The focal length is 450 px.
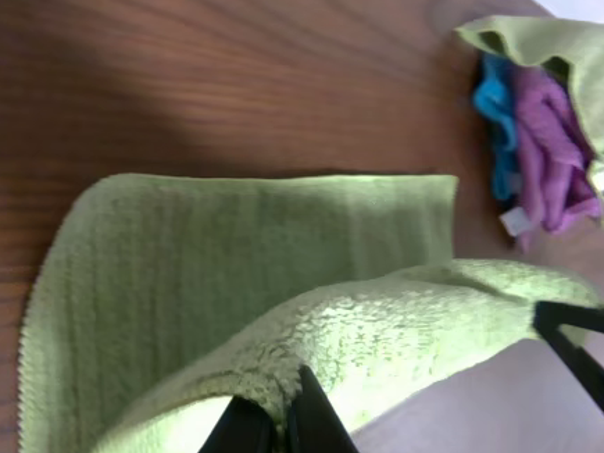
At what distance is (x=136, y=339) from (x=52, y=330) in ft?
0.106

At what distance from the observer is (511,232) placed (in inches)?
16.88

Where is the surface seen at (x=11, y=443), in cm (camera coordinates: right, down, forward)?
(-9.5, 7.1, 14.1)

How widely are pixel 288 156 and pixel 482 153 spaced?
0.257m

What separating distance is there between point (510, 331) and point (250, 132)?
0.570 feet

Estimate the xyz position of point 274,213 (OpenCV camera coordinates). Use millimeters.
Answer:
(-15, -7, 234)

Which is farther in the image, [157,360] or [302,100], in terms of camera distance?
[302,100]

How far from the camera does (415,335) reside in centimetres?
18.3

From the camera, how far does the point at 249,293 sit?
21.7 cm

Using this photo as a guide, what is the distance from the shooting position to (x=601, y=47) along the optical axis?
0.384 metres

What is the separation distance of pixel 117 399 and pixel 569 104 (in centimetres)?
41.4

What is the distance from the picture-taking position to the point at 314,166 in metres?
0.259

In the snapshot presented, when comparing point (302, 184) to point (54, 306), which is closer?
point (54, 306)

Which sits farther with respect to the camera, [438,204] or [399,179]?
[438,204]

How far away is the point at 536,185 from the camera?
43.1cm

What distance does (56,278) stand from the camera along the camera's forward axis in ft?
0.509

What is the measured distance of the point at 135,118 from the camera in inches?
7.15

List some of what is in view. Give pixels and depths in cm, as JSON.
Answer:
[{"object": "green cloth", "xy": [247, 270], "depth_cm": 21.9}]
